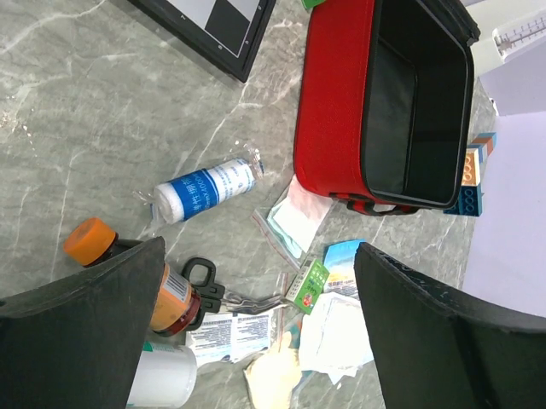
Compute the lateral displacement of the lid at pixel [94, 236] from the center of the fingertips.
10.6 cm to the left
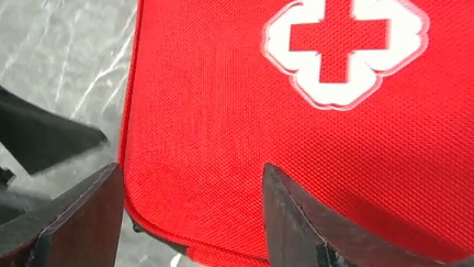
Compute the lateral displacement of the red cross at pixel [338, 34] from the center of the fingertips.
6.0 cm to the right
